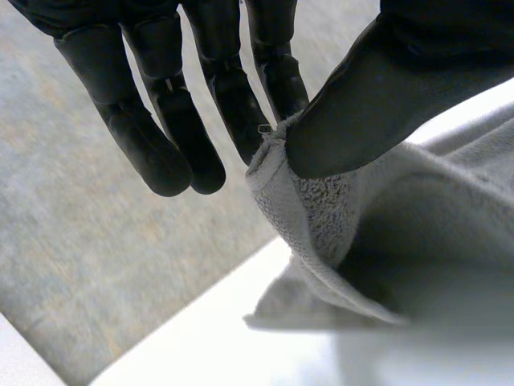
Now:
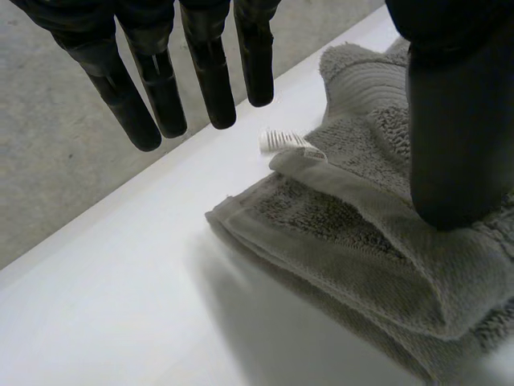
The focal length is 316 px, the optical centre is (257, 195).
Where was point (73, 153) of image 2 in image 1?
[214, 217]
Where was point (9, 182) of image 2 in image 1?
[157, 248]
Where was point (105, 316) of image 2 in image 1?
out of view
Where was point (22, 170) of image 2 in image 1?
[169, 237]
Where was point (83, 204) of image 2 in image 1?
[220, 271]
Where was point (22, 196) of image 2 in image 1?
[167, 263]
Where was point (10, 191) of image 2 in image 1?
[157, 258]
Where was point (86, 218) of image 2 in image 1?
[233, 286]
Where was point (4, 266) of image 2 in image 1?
[144, 337]
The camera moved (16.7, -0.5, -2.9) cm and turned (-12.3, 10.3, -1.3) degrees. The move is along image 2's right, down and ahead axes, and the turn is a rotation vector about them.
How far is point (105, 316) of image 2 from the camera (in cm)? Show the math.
Match in image 1: out of view, so can't triangulate
Estimated depth: about 25.2 cm
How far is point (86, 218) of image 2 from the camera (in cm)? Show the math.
Match in image 1: (233, 286)
Lens distortion: small
With the camera's turn undone = (233, 286) rotated by (12.3, -10.3, 1.3) degrees = (175, 216)
Shift in x = 175 - 86 = 89 px
Pixels from centre = 175 - 257 = -82 px
Depth = (focal length * move right - pixels from centre * move ahead) / shift = (316 * 16.7 - (-82) * (-2.9)) / 89 = (5277.2 - 237.8) / 89 = 5039.4 / 89 = 56.6 cm
